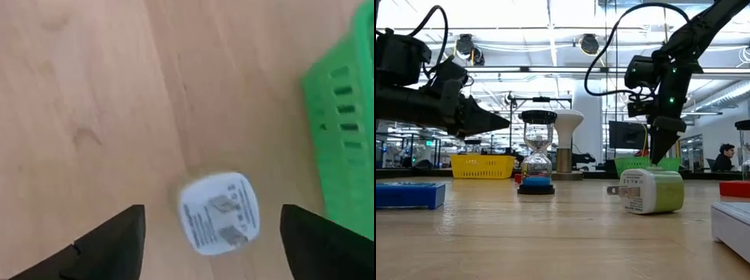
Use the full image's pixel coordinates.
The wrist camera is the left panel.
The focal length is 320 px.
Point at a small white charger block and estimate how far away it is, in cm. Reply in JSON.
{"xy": [218, 212], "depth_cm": 12.1}
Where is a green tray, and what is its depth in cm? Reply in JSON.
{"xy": [357, 131], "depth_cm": 11.5}
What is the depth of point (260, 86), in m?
0.154
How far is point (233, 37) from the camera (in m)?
0.150
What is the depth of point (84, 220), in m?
0.145
